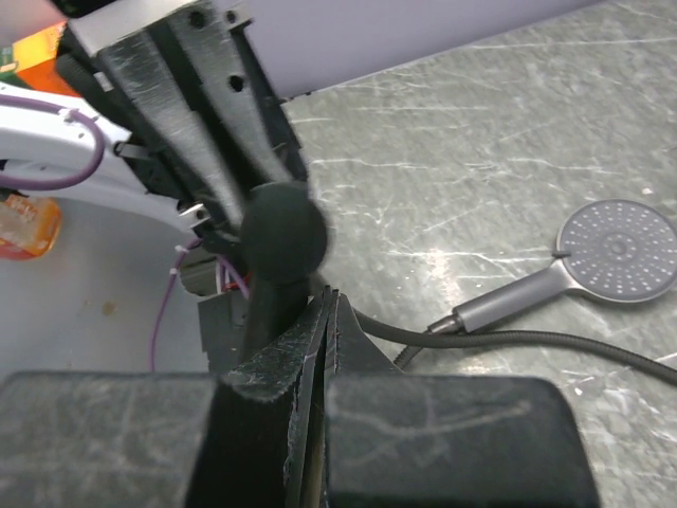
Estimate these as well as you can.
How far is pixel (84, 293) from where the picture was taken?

22.1 in, roughly.

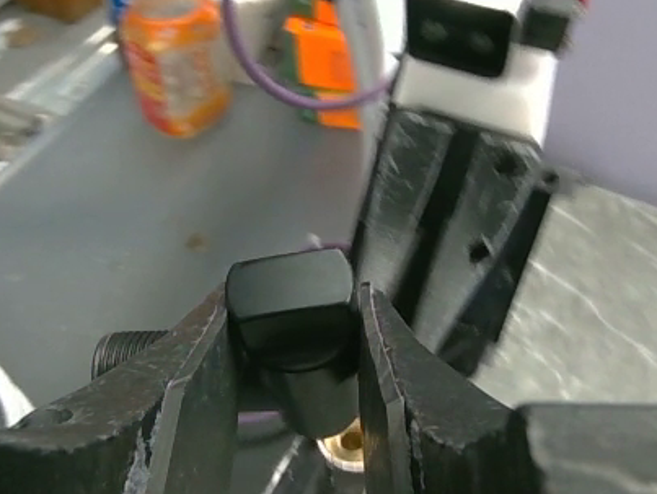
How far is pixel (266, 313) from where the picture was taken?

4.7 in, roughly.

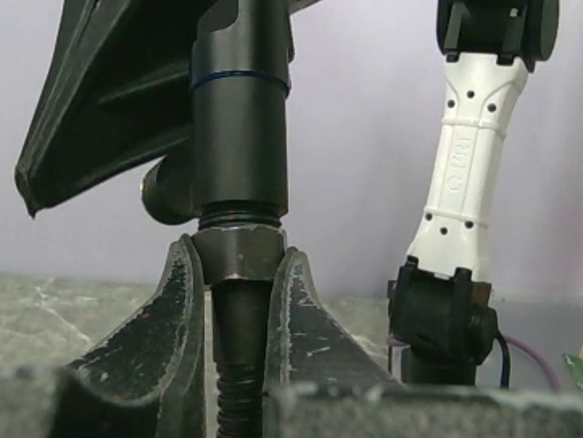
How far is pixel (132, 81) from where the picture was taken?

8.0 in, roughly.

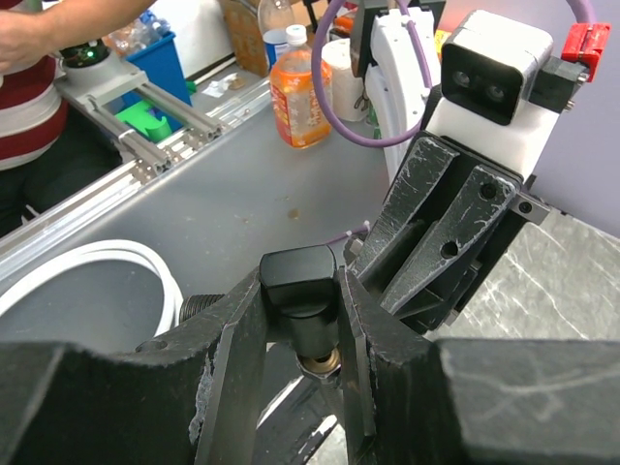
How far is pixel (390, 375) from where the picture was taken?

1.7 in, roughly.

